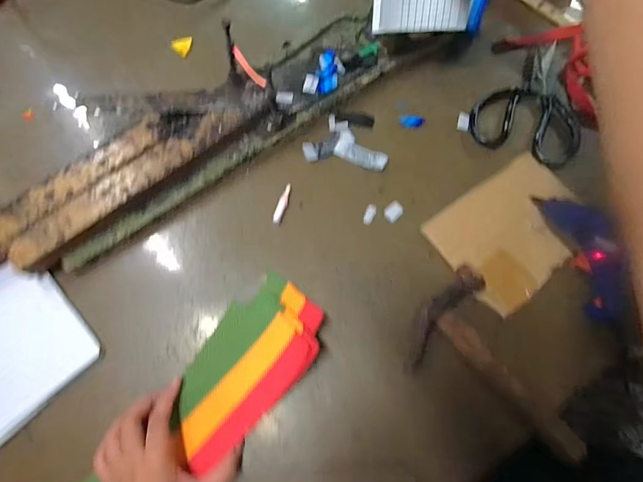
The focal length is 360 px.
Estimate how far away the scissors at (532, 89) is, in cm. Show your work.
Edge pixels: (552, 43), (553, 170)
True size across the view ≈ 15.9 cm
Apparent size = sqrt((553 - 552)^2 + (170 - 43)^2) = 127 px
Depth = focal length * true size / apparent size = 360 * 15.9 / 127 = 45.1 cm
